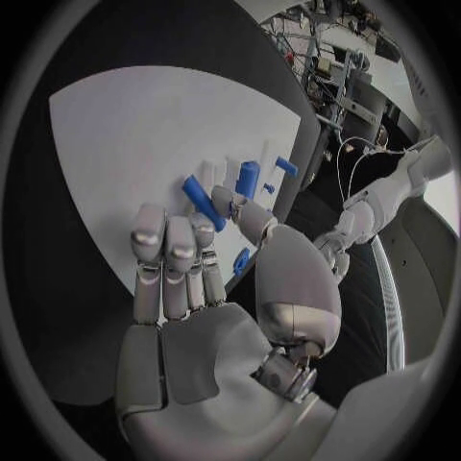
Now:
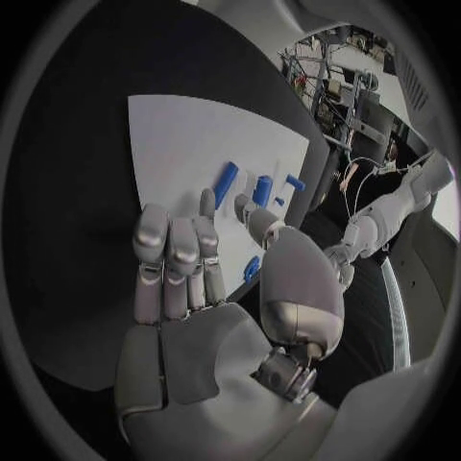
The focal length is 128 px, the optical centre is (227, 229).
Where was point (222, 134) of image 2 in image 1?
[189, 114]
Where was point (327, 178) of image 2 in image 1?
[317, 157]
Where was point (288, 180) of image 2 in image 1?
[278, 163]
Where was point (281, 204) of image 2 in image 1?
[271, 191]
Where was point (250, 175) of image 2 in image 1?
[230, 162]
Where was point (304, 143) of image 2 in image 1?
[296, 122]
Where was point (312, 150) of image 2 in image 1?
[303, 129]
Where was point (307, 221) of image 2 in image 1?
[297, 201]
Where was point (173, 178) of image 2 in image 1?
[126, 183]
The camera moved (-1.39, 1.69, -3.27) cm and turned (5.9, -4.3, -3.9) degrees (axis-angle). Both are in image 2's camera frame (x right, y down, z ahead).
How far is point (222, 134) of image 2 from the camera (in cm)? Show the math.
Match in image 1: (189, 114)
Lens distortion: too large to triangulate
Depth by eye ≈ 12.9 cm
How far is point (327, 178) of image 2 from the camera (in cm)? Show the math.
Match in image 1: (317, 157)
Lens distortion: too large to triangulate
Depth by eye ≈ 108.9 cm
